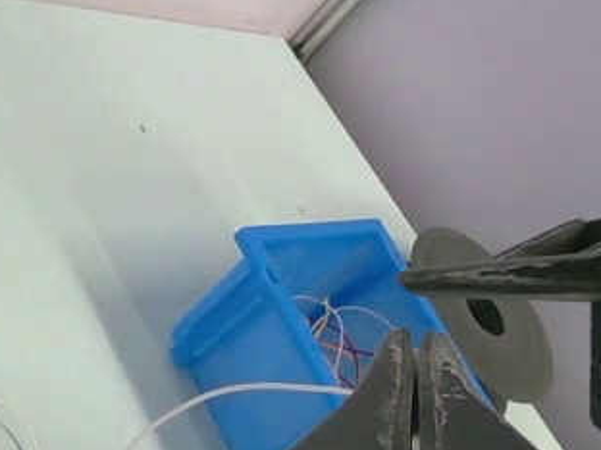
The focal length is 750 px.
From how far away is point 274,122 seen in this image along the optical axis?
81.0 centimetres

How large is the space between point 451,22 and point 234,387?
558mm

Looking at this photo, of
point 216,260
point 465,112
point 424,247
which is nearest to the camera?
point 216,260

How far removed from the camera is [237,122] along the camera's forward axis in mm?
763

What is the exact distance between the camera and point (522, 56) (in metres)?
0.832

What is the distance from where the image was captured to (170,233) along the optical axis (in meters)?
0.607

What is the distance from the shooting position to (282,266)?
535 millimetres

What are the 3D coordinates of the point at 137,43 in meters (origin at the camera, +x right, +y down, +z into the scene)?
(-0.146, -0.167, 0.734)

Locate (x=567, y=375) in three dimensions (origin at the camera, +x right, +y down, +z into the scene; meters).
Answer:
(0.308, 0.175, 0.831)

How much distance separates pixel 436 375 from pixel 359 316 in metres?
0.484

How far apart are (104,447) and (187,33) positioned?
0.474 meters

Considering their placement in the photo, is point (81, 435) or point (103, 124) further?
point (103, 124)

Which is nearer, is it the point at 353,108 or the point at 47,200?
the point at 47,200

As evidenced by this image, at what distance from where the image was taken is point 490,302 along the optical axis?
2.431 ft

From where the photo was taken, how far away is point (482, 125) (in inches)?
34.23

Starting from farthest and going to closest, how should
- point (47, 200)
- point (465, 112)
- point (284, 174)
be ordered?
point (465, 112), point (284, 174), point (47, 200)

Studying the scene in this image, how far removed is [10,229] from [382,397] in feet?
1.494

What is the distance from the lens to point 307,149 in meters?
0.818

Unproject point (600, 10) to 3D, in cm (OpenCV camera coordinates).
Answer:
(32.0, -23.1, 77.5)

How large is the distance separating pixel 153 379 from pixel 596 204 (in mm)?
527

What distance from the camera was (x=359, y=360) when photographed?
59.3cm

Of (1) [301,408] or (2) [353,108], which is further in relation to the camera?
(2) [353,108]

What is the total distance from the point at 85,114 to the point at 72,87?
27 mm
